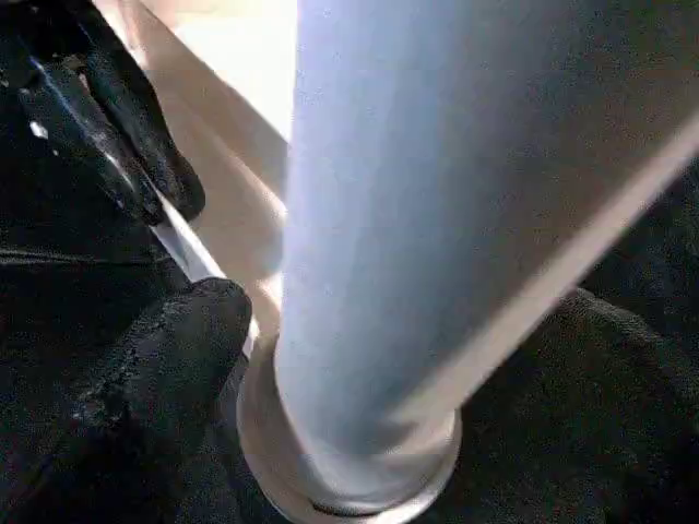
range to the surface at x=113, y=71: 0.165 meters.
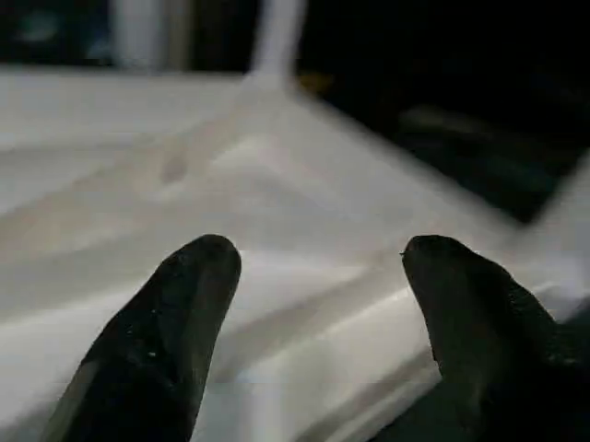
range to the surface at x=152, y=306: 0.076 meters.
